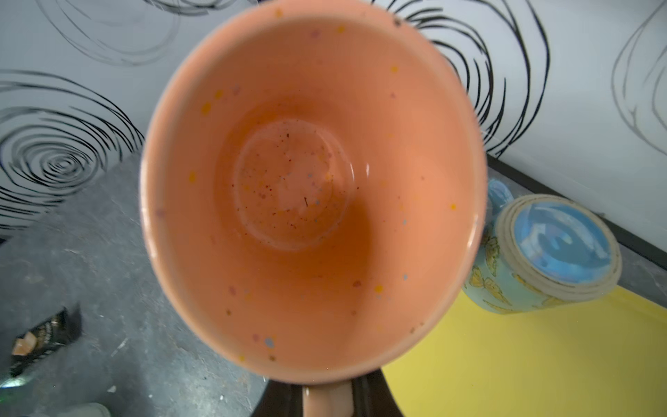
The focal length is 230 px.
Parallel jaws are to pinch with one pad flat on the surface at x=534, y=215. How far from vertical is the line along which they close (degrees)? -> 4 deg.
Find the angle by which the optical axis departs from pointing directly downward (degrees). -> 29 deg.
